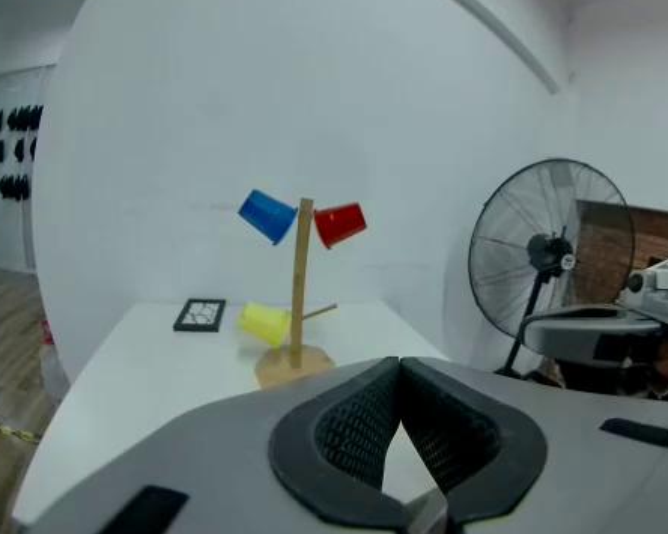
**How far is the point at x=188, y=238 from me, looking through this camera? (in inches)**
Looks like 24.3 in.

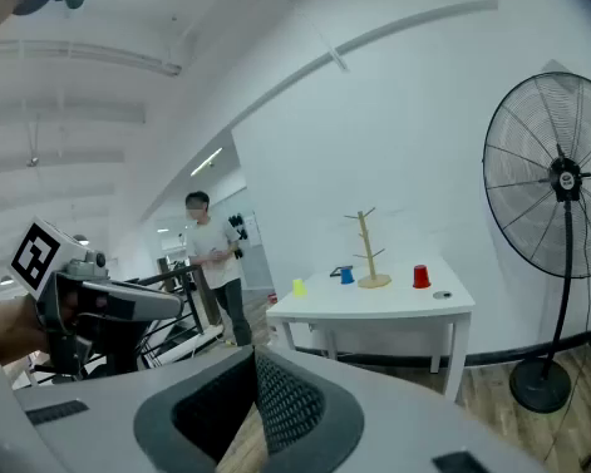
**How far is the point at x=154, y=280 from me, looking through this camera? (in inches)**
Looks like 67.1 in.

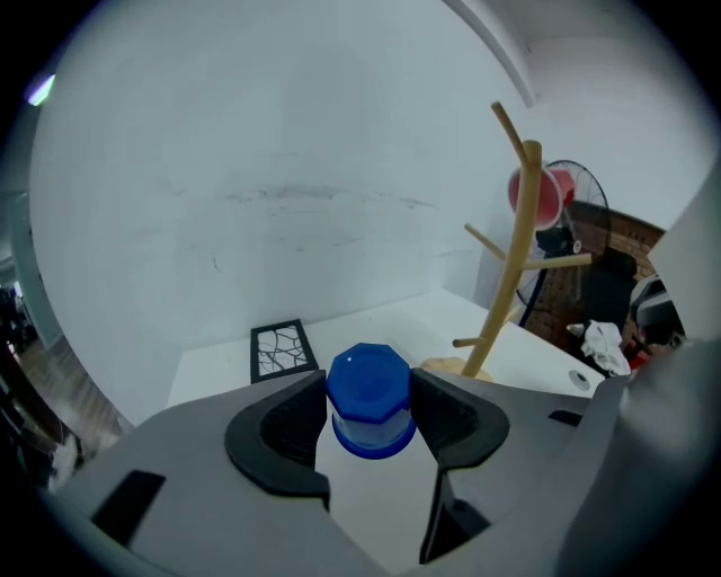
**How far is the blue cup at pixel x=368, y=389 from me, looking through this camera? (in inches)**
Looks like 3.3 in.

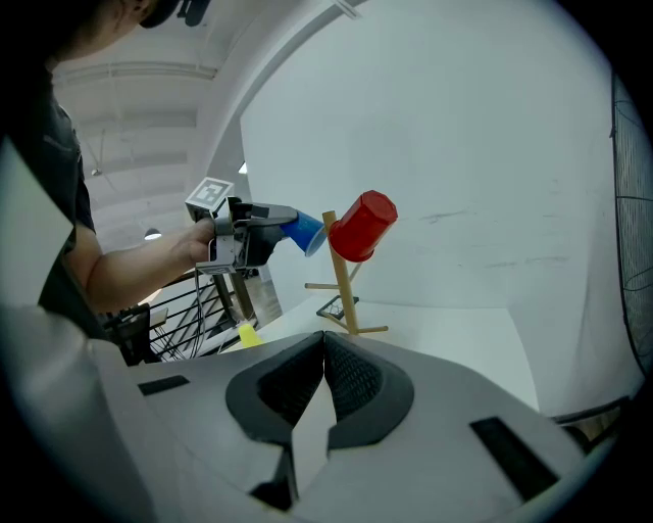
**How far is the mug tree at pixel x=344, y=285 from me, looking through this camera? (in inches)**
Looks like 9.9 in.

